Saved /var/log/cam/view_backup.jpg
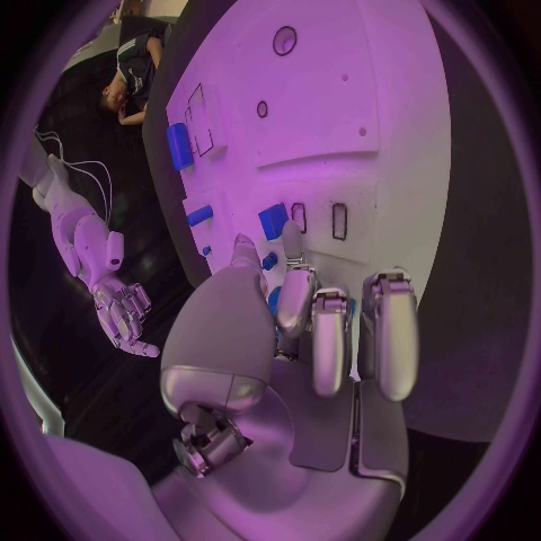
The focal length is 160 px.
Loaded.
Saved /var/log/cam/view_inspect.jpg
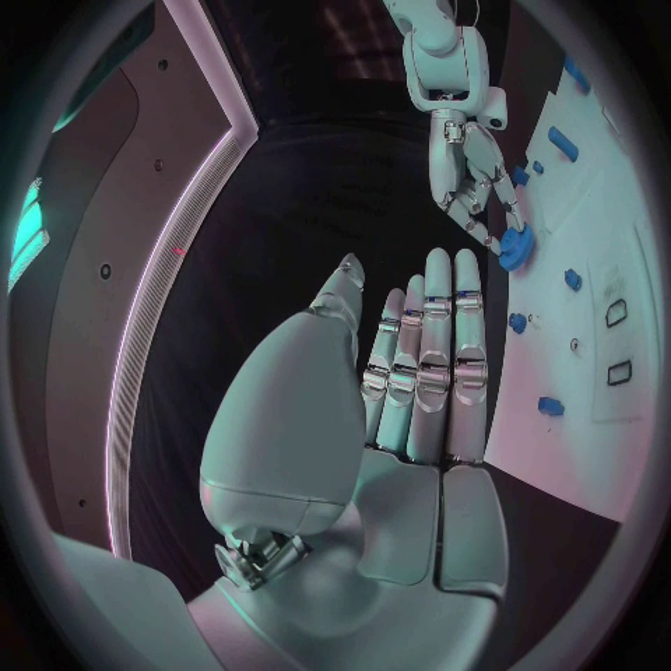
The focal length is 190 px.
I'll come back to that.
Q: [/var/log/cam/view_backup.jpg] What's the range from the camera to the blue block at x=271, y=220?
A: about 0.124 m
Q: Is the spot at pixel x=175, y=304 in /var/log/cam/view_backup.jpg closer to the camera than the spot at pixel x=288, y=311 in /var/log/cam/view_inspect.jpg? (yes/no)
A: no
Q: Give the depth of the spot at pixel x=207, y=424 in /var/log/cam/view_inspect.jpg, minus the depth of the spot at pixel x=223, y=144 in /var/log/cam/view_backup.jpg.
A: 0.532 m
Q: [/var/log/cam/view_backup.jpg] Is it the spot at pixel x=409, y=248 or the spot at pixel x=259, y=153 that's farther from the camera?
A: the spot at pixel x=259, y=153
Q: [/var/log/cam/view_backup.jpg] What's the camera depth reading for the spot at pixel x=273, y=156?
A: about 0.122 m
